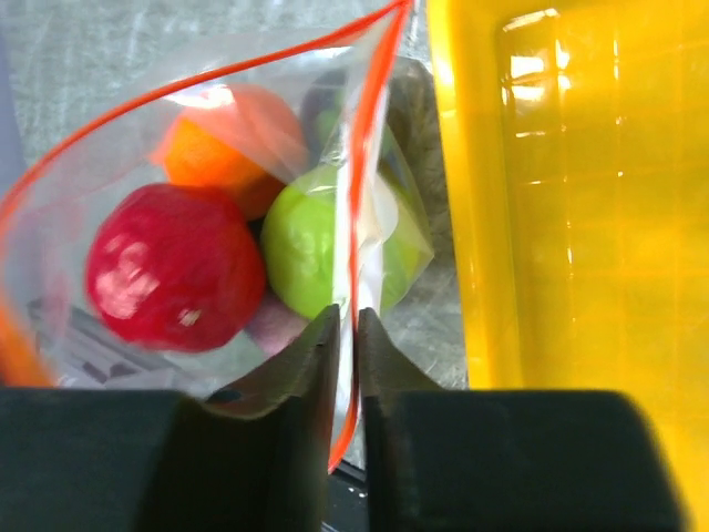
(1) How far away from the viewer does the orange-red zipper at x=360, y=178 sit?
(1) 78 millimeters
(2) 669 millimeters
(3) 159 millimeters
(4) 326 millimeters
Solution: (3) 159 millimeters
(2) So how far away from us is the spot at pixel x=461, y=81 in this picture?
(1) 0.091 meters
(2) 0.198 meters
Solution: (2) 0.198 meters
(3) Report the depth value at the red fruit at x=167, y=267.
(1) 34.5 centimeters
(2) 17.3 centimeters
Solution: (2) 17.3 centimeters
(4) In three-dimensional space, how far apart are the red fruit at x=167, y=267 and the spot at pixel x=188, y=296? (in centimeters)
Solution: 1.4 centimeters
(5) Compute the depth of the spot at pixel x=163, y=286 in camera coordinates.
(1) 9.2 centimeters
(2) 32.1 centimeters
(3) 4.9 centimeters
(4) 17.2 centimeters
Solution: (4) 17.2 centimeters
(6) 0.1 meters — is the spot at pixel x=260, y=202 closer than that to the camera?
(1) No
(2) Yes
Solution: (1) No
